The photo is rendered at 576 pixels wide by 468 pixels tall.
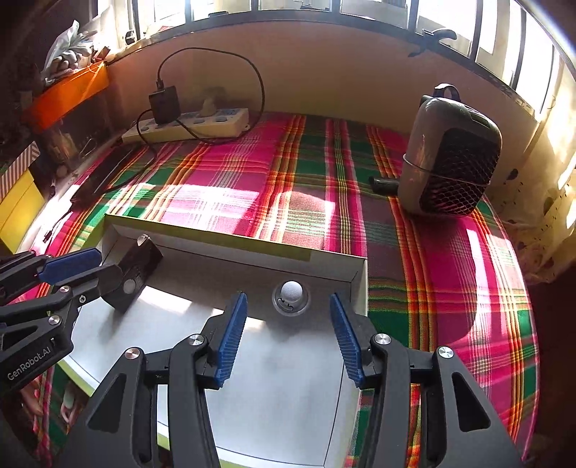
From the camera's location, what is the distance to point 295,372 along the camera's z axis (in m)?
0.128

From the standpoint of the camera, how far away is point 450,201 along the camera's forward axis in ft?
0.607

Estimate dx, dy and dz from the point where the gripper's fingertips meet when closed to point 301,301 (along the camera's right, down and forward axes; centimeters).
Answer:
(0.9, 0.4, 1.5)

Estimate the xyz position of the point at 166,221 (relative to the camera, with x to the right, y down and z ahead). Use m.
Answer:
(-0.124, -0.021, 0.205)

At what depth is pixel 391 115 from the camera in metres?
0.345

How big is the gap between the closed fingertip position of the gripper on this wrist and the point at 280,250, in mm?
38

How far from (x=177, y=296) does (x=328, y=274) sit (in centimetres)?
11.9

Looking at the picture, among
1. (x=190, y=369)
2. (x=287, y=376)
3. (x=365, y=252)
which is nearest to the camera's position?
(x=190, y=369)

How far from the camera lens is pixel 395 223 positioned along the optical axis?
0.691ft

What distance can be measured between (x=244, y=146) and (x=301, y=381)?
0.967 feet

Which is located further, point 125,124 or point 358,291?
point 125,124

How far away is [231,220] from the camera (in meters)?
0.205

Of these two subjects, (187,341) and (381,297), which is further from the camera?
(381,297)

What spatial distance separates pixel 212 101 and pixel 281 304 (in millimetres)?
359

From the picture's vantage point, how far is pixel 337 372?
127 millimetres

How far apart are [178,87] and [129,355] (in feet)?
1.647

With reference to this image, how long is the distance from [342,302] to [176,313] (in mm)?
123

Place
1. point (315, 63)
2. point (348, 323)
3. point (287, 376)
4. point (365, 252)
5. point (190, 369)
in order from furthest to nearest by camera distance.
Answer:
point (315, 63) → point (365, 252) → point (287, 376) → point (348, 323) → point (190, 369)

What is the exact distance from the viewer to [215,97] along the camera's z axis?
1.210ft

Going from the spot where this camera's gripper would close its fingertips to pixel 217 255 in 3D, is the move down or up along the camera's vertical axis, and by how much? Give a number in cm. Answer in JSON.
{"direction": "up", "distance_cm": 2.5}

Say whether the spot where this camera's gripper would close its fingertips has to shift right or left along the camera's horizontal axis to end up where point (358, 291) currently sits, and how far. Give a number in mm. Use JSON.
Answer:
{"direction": "right", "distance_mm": 48}

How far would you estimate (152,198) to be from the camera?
0.741 ft

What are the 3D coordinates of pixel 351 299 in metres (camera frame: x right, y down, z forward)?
(0.048, 0.042, 0.155)

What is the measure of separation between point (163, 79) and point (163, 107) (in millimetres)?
131

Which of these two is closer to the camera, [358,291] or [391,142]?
[358,291]

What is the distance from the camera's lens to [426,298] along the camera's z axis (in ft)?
0.523

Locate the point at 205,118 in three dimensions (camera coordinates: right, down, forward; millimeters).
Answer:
(-136, -206, 314)
